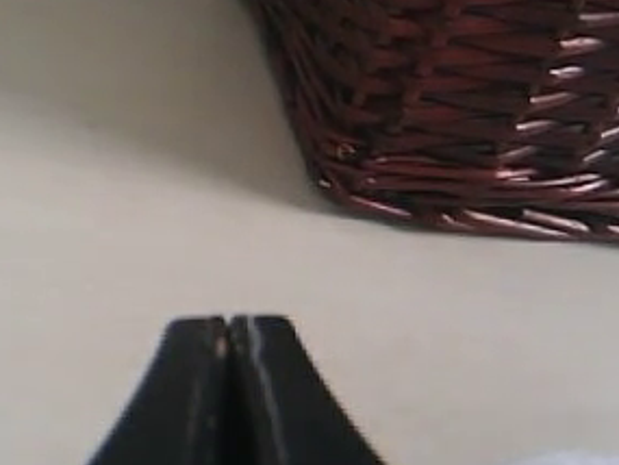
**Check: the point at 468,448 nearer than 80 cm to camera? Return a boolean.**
true

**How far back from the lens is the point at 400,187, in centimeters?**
approximately 47 cm

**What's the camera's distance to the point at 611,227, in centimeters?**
approximately 52 cm

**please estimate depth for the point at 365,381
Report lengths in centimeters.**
approximately 40 cm

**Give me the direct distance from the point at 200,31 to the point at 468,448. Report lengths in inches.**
approximately 11 in

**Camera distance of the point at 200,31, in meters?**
approximately 0.57 m

